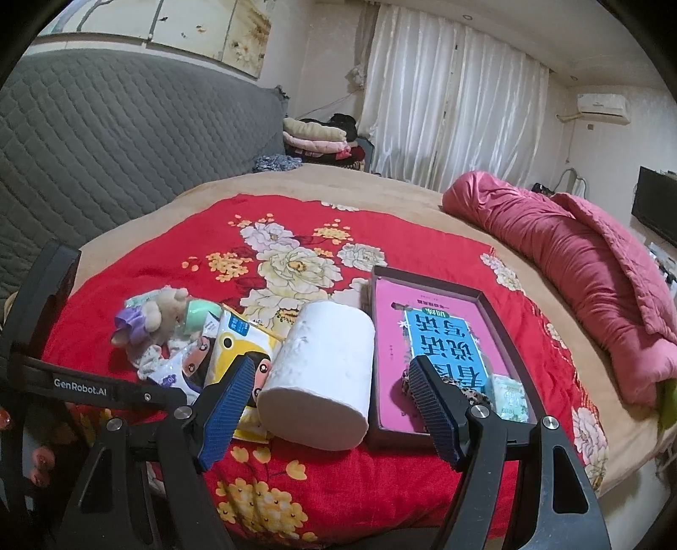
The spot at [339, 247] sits 58 centimeters from the camera.
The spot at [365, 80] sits 212 centimeters from the camera.
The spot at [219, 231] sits 55 centimeters from the camera.
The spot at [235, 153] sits 114 centimeters from the camera.
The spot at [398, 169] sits 264 centimeters from the camera.
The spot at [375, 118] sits 232 centimeters from the camera.
